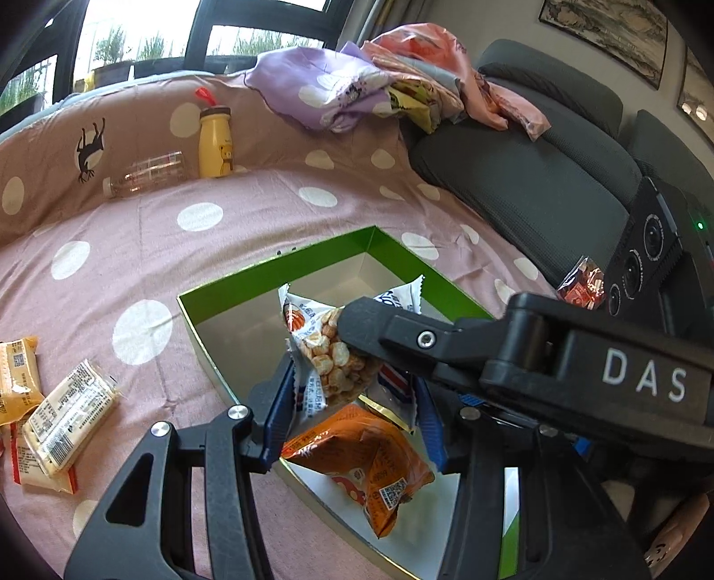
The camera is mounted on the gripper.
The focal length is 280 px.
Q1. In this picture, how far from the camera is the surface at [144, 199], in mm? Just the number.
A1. 316

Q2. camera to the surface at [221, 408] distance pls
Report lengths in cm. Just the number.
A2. 17.4

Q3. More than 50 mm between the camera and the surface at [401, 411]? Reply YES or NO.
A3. YES

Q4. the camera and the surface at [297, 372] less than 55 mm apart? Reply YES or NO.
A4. NO

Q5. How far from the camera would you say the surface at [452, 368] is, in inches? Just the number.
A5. 2.6

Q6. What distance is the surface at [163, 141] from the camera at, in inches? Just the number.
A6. 13.6

